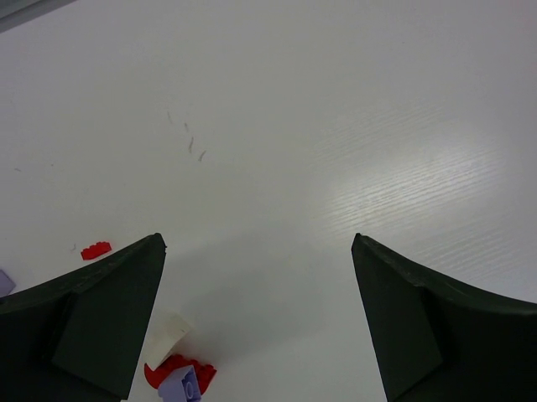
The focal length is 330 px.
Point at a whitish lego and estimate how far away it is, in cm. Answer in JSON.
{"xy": [168, 332], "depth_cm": 31.5}
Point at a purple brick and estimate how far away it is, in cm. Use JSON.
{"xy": [186, 388], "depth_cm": 27.5}
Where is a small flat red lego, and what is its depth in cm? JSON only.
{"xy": [96, 249], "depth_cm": 33.5}
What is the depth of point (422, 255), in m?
0.32
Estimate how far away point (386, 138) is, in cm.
32.9
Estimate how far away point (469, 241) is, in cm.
31.2
